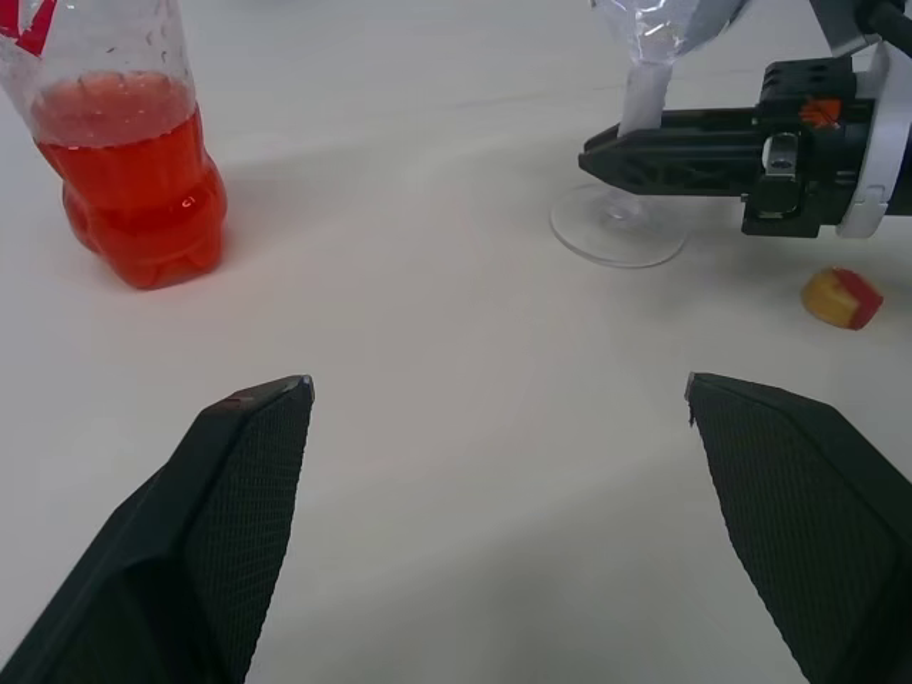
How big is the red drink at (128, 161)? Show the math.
Real size ≈ 8.2 cm
Opposite edges: (100, 73), (168, 283)
Size in pixels = √((168 - 100)² + (283 - 73)²) = 221 px
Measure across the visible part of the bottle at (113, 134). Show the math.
Real size ≈ 5.7 cm
Opposite edges: (42, 153), (198, 113)
Size in pixels = √((198 - 42)² + (153 - 113)²) = 161 px
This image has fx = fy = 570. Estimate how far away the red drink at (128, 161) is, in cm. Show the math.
Distance = focal length × real size / size in pixels = 570 × 8.2 / 221 = 21.1 cm
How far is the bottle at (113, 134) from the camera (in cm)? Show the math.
Distance = focal length × real size / size in pixels = 570 × 5.7 / 161 = 20.2 cm
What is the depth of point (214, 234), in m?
0.242
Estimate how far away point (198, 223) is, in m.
0.233
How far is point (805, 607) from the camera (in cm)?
7.1
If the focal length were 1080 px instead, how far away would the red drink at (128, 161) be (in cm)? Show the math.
Distance = focal length × real size / size in pixels = 1080 × 8.2 / 221 = 40.1 cm
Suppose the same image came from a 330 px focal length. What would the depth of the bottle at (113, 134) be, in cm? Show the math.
Distance = focal length × real size / size in pixels = 330 × 5.7 / 161 = 11.7 cm
